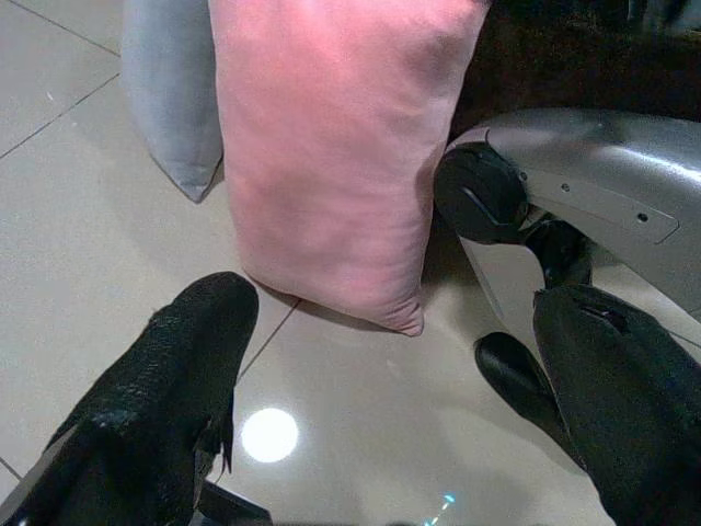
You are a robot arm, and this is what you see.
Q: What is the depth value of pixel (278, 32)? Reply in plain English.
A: Pixel (278, 32) has a depth from the camera of 373mm.
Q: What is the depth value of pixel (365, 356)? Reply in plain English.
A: Pixel (365, 356) has a depth from the camera of 615mm.
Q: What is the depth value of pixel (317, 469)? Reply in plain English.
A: Pixel (317, 469) has a depth from the camera of 554mm.
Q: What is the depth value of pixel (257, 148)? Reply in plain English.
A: Pixel (257, 148) has a depth from the camera of 446mm.
